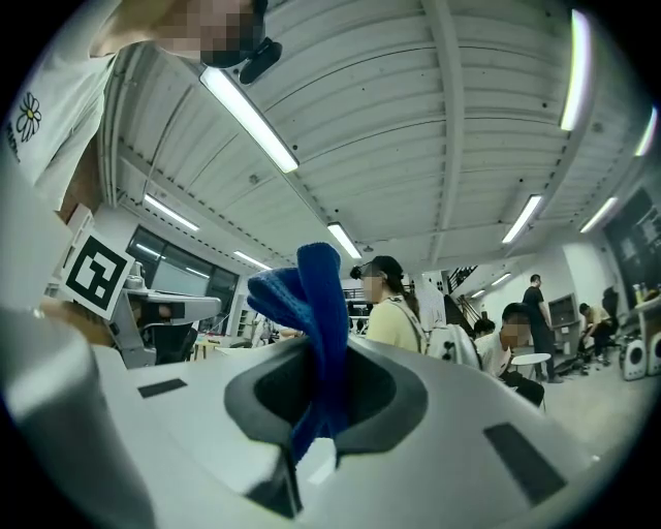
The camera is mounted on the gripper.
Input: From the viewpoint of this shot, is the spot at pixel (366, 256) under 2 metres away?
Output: no
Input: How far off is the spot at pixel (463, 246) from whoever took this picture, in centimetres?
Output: 283.9 centimetres
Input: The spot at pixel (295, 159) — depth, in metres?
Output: 1.305 metres
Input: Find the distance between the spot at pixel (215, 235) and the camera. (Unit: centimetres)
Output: 318.2 centimetres
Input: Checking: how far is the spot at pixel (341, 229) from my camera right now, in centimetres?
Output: 224.4 centimetres
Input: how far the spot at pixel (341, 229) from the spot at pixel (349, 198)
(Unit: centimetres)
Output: 47.0 centimetres
